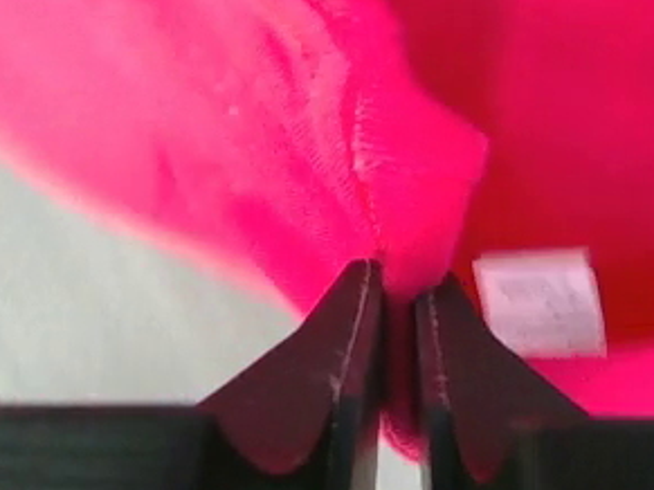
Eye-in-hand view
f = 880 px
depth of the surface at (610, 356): 219 mm
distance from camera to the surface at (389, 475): 283 mm
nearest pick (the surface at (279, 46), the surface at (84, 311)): the surface at (279, 46)
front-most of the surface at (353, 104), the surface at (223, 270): the surface at (353, 104)
